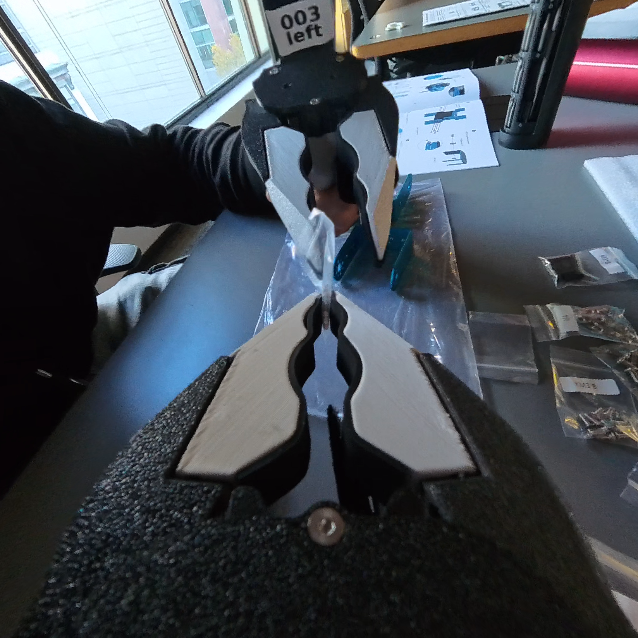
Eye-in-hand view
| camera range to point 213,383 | 86 mm |
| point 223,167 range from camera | 373 mm |
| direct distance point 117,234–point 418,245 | 1812 mm |
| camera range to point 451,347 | 222 mm |
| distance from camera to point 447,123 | 462 mm |
